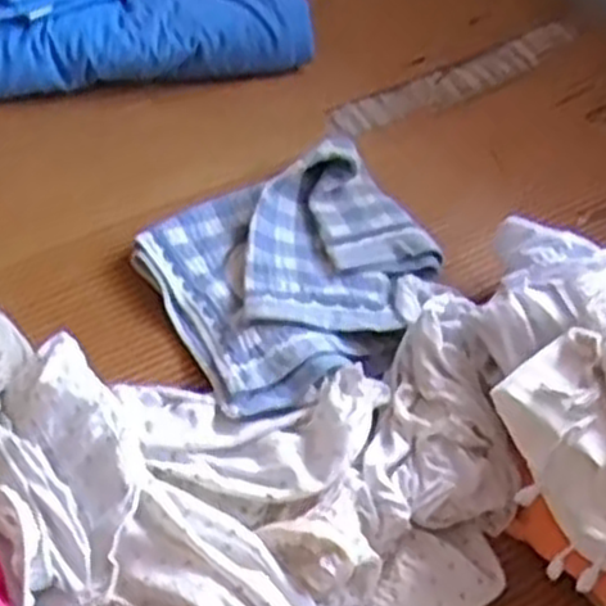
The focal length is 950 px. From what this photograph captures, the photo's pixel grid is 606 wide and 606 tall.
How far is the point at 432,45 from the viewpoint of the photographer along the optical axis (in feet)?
3.975

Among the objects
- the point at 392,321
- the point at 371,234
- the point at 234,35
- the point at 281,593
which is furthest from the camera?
the point at 234,35

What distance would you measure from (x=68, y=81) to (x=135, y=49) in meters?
0.082

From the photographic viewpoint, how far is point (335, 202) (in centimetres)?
97.5

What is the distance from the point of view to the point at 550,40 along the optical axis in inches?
46.88

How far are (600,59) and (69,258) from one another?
0.666m

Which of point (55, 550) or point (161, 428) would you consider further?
point (161, 428)

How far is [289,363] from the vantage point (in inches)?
31.67

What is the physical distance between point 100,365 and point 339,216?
285 millimetres

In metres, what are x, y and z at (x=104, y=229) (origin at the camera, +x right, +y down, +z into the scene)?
(-0.194, -0.072, 0.929)

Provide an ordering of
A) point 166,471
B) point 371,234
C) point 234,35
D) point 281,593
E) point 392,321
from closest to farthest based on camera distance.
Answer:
point 281,593, point 166,471, point 392,321, point 371,234, point 234,35

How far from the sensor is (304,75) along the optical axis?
117.0 centimetres

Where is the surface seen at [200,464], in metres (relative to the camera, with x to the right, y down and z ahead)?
(-0.080, 0.126, 0.738)

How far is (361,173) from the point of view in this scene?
98.6 centimetres

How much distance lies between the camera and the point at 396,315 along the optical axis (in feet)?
2.810

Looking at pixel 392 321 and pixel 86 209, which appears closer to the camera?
pixel 392 321

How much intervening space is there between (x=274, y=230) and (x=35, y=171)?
26.4 cm

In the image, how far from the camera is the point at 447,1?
1.249m

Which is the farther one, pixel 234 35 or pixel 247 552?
pixel 234 35

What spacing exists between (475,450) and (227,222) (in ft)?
1.122

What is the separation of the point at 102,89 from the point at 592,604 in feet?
2.478

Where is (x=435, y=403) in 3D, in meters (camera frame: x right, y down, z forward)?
(0.108, 0.083, 0.781)

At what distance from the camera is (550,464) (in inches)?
26.90
